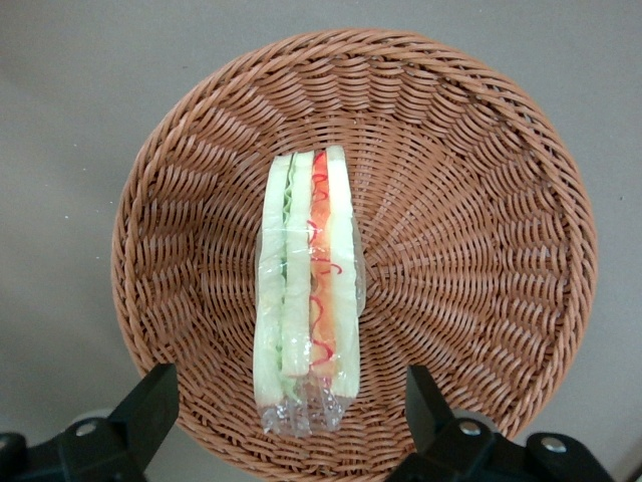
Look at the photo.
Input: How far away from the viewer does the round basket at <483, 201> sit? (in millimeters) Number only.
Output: 266
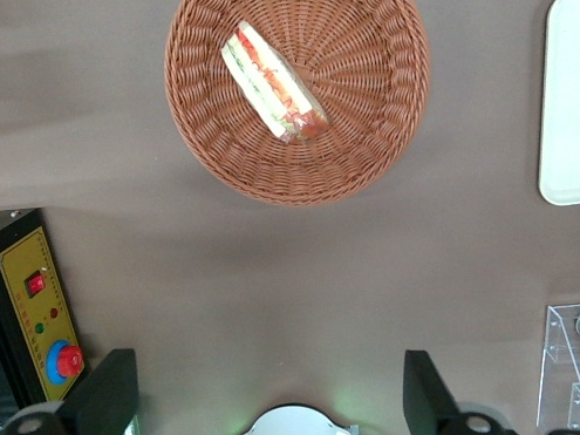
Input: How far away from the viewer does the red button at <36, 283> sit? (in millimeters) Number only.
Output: 604
